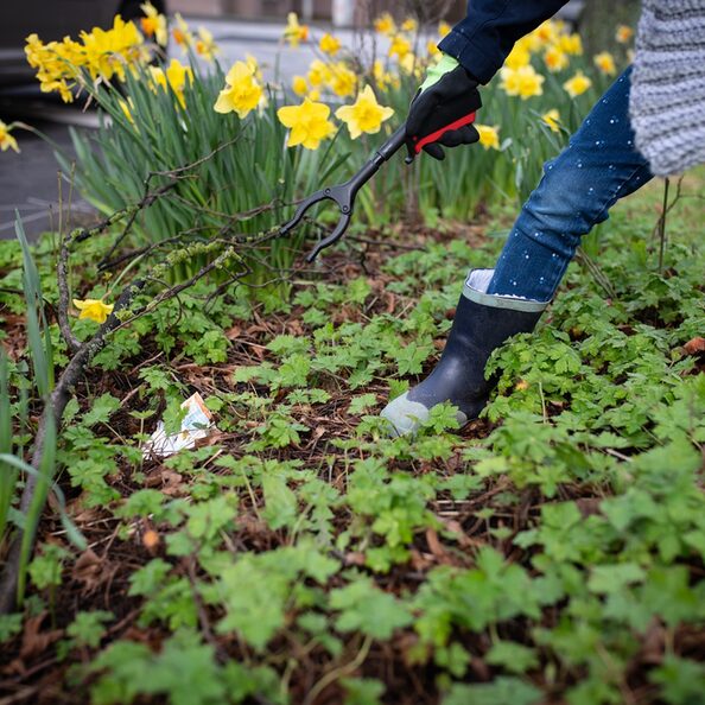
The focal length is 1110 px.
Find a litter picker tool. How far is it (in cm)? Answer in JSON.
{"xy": [362, 178], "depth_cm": 162.5}
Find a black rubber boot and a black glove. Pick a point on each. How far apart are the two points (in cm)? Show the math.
Black rubber boot: at (465, 355), depth ~ 163.4 cm
Black glove: at (443, 110), depth ~ 159.0 cm
Offset across the image ~ 35.2 cm
Depth offset = 163.4 - 159.0 = 4.4 cm
Distance = sqrt(offset across the image**2 + depth offset**2) = sqrt(35.2**2 + 4.4**2) = 35.5 cm
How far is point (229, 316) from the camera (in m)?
1.969
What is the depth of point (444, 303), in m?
1.930
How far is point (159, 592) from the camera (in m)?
1.276
